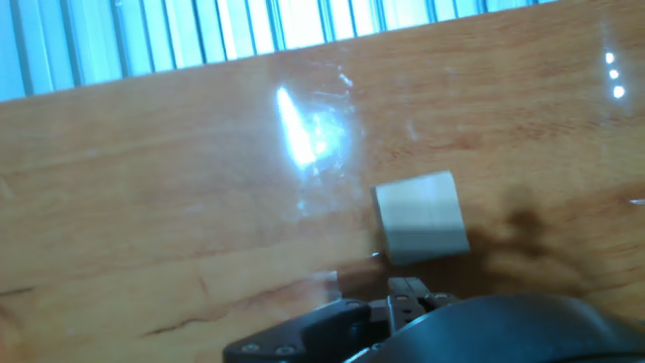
- Set the gripper width for the grey-looking top block at 417,202: how wide is it? In meters, please.
- approximately 0.060 m
- Checking: how far is the grey-looking top block at 417,202 from my camera right now? In meters, please.
- approximately 0.343 m
